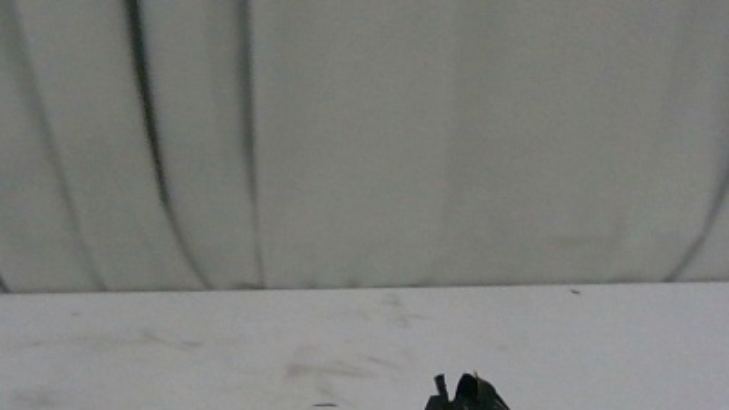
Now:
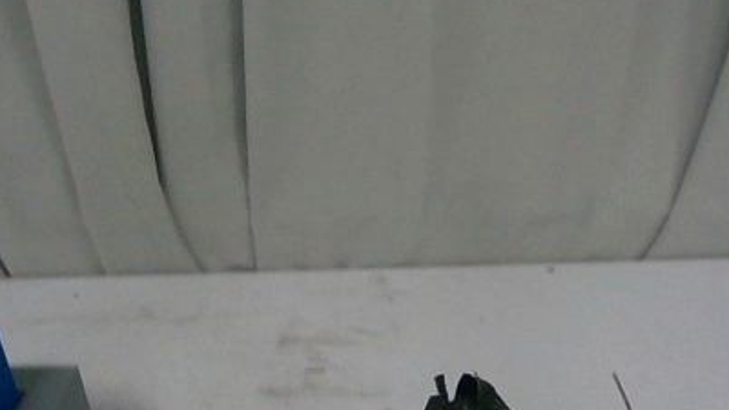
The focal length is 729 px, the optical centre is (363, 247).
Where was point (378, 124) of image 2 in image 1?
[395, 142]
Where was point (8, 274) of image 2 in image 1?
[5, 289]
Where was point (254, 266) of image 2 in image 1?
[262, 285]
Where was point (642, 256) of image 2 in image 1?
[673, 278]
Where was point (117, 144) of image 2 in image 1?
[117, 161]
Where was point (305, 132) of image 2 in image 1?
[317, 149]
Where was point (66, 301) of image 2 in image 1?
[65, 320]
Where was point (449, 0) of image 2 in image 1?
[474, 11]
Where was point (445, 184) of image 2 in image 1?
[465, 204]
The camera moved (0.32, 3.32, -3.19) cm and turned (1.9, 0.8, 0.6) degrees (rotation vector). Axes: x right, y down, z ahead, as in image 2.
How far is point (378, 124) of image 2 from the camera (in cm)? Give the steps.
In image 1: (395, 142)
Lens distortion: small
Without the rotation = (395, 142) rotated by (-1.9, -0.8, -0.6) degrees = (384, 166)
Disparity in y = 166 - 124 = 42 px
Pixels from centre = 166 - 247 = -81 px
Depth = (focal length · move down - pixels from centre · move ahead) / disparity = (729 · 3.32 - (-81) · (-3.19)) / 42 = (2420.28 - 258.39) / 42 = 2161.89 / 42 = 51.5 cm
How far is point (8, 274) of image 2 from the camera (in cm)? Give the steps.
In image 1: (5, 289)
Lens distortion: small
Without the rotation = (5, 289) rotated by (-1.9, -0.8, -0.6) degrees = (-8, 318)
Disparity in y = 318 - 274 = 44 px
Pixels from centre = 318 - 247 = 71 px
Depth = (focal length · move down - pixels from centre · move ahead) / disparity = (729 · 3.32 - 71 · (-3.19)) / 44 = (2420.28 - (-226.49)) / 44 = 2646.77 / 44 = 60.2 cm
